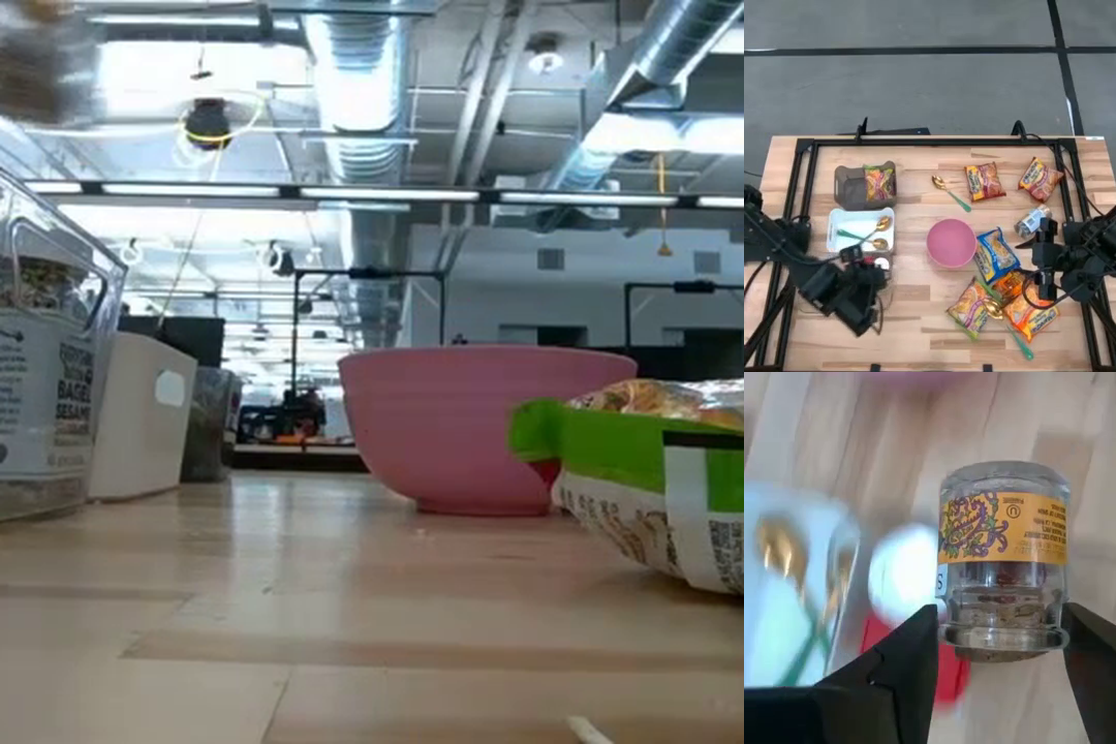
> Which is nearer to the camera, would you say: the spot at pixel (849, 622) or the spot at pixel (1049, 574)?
The spot at pixel (1049, 574).
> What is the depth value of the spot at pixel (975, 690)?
Around 10.2 inches.
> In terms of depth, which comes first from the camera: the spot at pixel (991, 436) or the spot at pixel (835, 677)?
The spot at pixel (835, 677).
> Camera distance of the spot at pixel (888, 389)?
Around 11.9 inches.
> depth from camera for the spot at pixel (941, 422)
Around 11.2 inches.
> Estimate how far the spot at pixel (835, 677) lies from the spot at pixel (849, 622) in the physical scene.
Around 9.4 inches.
